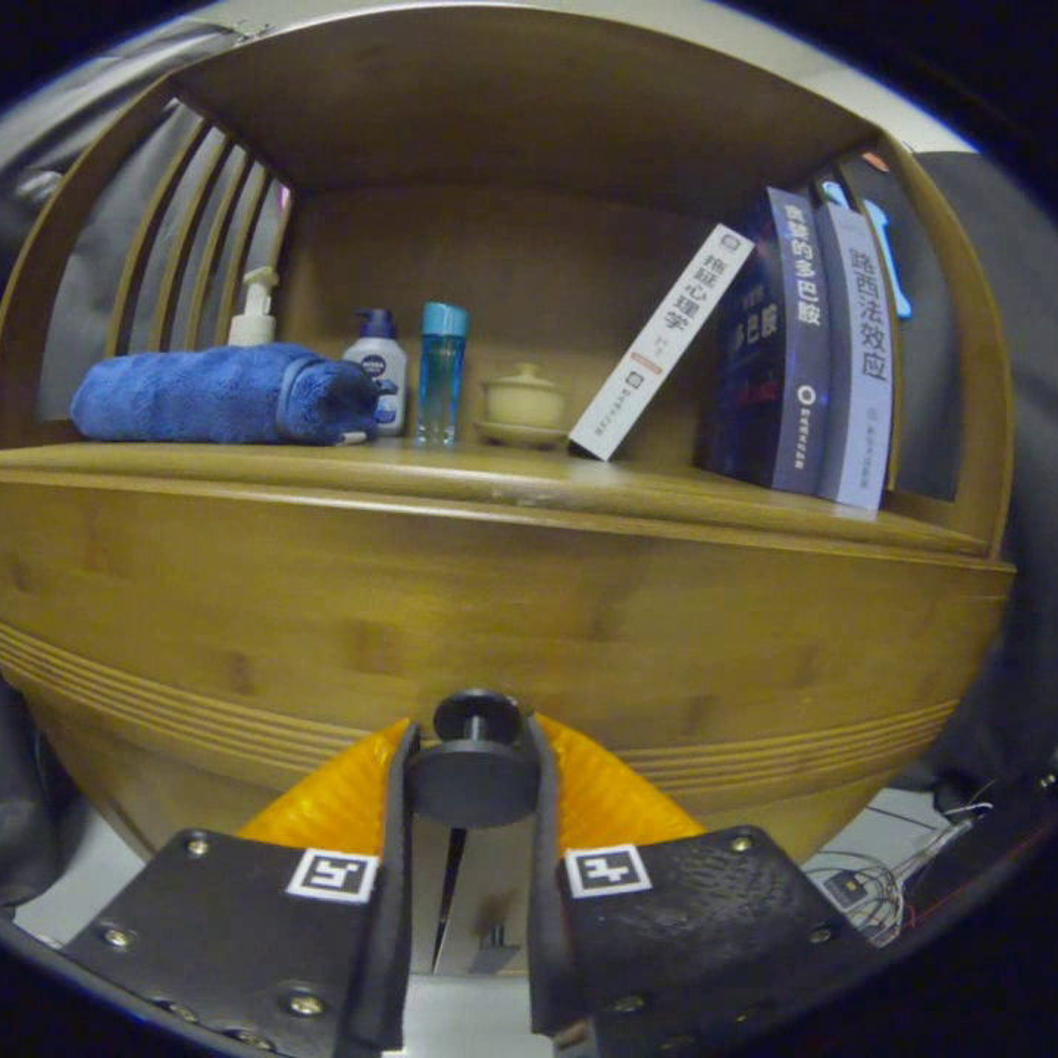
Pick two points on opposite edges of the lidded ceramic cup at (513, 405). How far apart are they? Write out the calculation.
True span ≈ 6.5 cm
Opposite edges: (482, 405), (563, 405)
Apparent span = 563 - 482 = 81 px
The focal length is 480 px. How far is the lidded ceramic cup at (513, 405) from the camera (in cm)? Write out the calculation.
Depth = focal length * true span / apparent span = 480 * 6.5 / 81 = 38.5 cm
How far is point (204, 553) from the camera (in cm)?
15.1
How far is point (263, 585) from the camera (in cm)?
15.0
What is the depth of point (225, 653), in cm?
15.9
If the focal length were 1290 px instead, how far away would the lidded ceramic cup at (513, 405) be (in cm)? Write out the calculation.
Depth = focal length * true span / apparent span = 1290 * 6.5 / 81 = 103.5 cm
